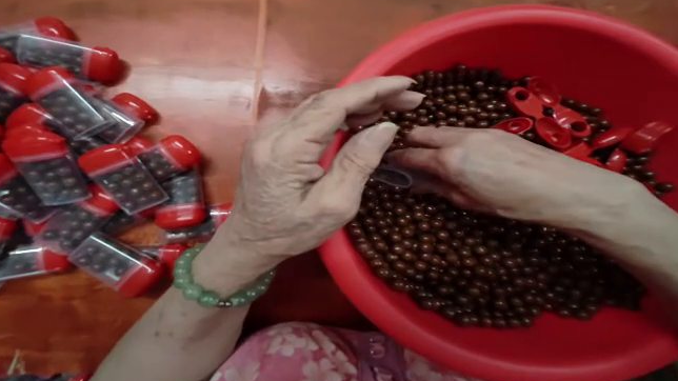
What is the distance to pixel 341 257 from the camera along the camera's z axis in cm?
20.9

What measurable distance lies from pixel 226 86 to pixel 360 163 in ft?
0.694

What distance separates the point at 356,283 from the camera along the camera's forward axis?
21.0 centimetres

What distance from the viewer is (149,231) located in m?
0.297

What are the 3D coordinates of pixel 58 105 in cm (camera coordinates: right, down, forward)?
(-21.3, -8.5, 23.7)

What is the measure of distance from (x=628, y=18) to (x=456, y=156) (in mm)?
379

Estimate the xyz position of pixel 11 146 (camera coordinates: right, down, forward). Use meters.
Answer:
(-0.228, -0.040, 0.221)

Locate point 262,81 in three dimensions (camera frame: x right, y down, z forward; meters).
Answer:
(-0.072, -0.136, 0.301)

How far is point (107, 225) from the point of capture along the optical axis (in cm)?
27.6

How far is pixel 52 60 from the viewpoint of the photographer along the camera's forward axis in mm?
257

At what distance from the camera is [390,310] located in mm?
214

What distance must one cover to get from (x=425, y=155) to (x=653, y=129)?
0.206 meters

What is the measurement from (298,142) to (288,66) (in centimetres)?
21.5

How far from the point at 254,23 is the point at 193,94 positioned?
0.358 feet

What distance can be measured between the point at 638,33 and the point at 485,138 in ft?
0.534

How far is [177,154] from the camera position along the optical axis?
0.266 metres

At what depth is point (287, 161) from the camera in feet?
0.456

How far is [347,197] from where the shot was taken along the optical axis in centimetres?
15.0
